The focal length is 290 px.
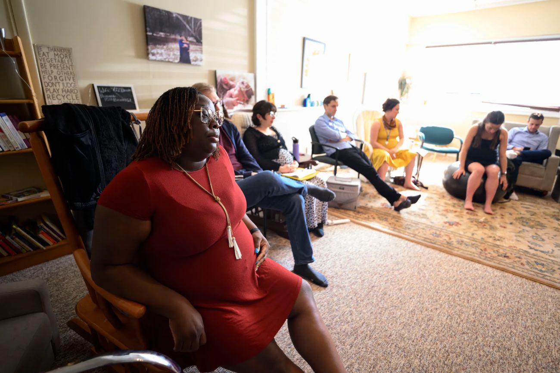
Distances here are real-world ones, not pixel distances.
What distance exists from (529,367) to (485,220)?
192 centimetres

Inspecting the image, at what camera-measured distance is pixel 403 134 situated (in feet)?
12.4

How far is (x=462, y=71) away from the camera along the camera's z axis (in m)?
5.81

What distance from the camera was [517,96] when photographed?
5340 mm

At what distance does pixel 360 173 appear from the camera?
11.1ft

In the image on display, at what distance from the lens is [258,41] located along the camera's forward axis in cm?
336

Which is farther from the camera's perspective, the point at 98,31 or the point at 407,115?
the point at 407,115

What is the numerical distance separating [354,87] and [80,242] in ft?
16.7

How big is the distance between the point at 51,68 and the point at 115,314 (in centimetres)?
194

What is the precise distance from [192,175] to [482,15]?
6877mm

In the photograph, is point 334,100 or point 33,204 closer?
point 33,204

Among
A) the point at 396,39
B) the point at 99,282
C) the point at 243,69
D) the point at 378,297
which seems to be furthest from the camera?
the point at 396,39

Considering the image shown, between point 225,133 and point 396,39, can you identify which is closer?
point 225,133

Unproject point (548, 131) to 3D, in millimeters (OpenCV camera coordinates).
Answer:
(3804, -781, 4082)

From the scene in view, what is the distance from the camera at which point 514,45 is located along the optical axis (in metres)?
5.23

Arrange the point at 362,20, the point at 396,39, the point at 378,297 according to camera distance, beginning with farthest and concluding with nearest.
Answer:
the point at 396,39
the point at 362,20
the point at 378,297

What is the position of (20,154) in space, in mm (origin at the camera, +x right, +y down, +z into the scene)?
(-1850, -230, 2055)

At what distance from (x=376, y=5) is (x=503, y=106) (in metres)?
3.03

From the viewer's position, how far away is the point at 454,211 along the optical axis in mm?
3195

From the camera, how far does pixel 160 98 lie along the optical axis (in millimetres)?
900

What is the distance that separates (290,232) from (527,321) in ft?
4.80

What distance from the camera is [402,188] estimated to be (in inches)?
154

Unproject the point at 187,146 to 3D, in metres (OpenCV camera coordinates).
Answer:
(-0.28, -0.12, 0.87)
